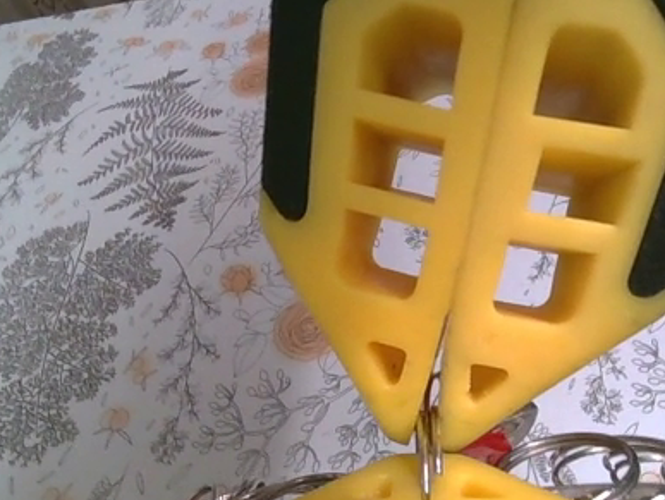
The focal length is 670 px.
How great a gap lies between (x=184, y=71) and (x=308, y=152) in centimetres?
46.4

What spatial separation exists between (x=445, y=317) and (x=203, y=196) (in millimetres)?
358

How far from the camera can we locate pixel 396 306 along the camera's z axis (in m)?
0.084

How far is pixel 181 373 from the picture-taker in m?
0.353

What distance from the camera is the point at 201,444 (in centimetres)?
32.6

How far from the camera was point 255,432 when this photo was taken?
0.322m

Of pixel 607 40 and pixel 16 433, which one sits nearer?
pixel 607 40

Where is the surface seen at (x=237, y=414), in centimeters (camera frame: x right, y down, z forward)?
(-4.5, 7.9, 33.0)

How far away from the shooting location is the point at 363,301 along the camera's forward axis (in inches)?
3.36

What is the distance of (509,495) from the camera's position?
0.075m

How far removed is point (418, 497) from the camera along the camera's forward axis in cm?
7.6

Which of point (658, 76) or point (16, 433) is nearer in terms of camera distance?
point (658, 76)

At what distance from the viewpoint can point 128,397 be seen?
13.89 inches

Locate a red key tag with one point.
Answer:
[502, 435]

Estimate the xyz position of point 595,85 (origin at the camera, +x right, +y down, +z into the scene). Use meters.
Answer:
(0.032, -0.020, 0.077)

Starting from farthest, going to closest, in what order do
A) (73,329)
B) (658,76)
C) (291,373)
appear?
(73,329)
(291,373)
(658,76)

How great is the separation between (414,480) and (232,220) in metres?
0.339

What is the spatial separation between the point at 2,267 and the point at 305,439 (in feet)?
0.778
